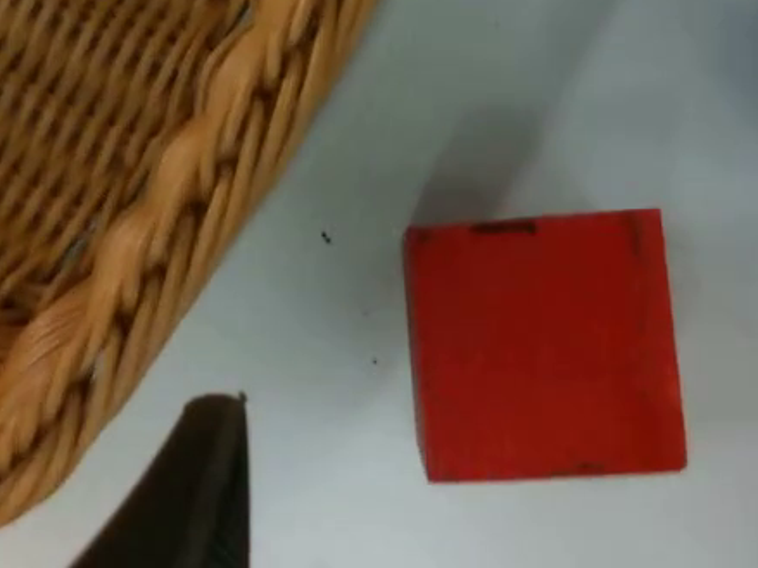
Query: Looking at the red cube, how wide is it, in centimeters?
Result: About 4.9 cm.
Query: How far off is the basket from whoever took this picture, in centimeters?
Result: About 19.2 cm.
Query: What's the distance between the red cube at pixel (544, 344) and the basket at pixel (244, 102), in centimeters?
Result: About 7.2 cm.
Query: Guess how far the red cube is from the lens. Measure in centimeters.
Result: About 19.8 cm.
